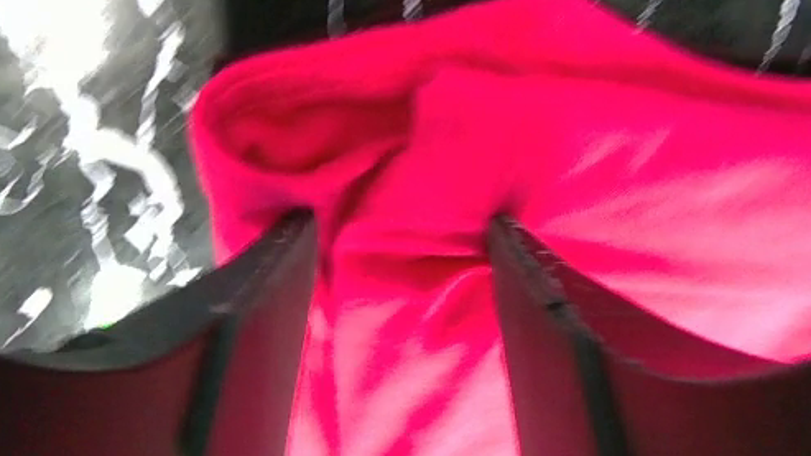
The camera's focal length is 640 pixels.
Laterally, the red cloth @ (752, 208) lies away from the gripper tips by 91 millimeters to the right.
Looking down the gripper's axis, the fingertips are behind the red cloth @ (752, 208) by 14 millimeters.
